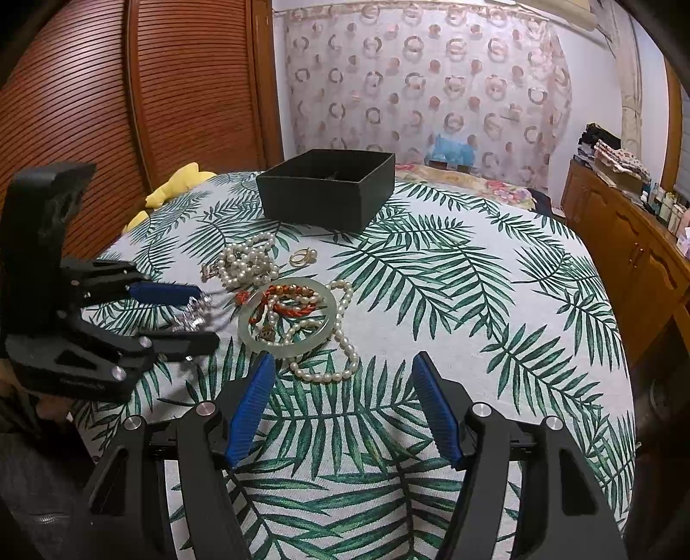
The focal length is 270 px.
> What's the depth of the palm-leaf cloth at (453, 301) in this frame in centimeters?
The palm-leaf cloth at (453, 301) sits about 19.3 centimetres away.
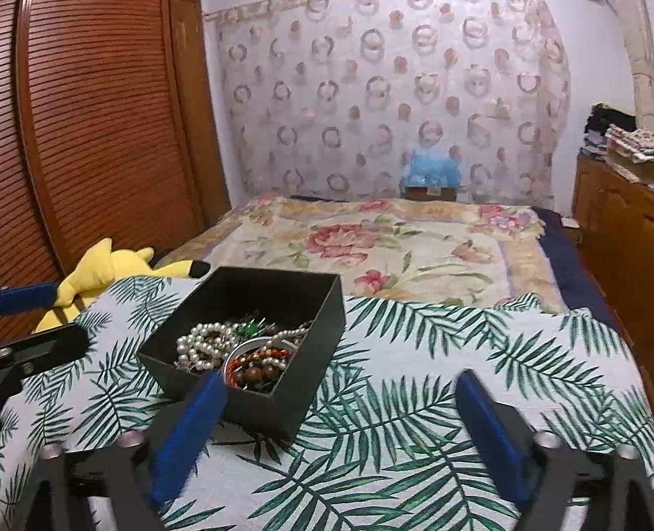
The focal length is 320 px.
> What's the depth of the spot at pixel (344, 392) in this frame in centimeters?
The spot at pixel (344, 392) sits about 22.6 centimetres away.
